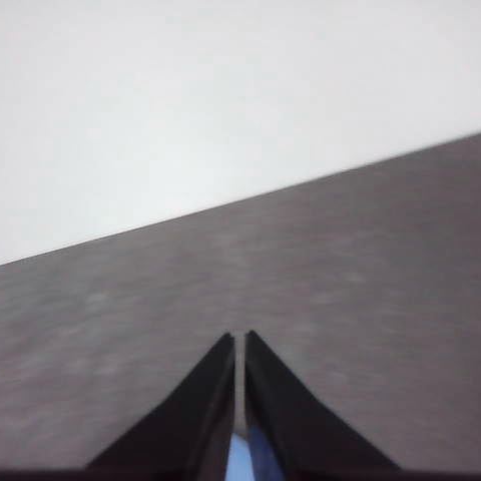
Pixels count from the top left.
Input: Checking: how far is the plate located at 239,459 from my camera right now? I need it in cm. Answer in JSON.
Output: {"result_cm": 38.3}
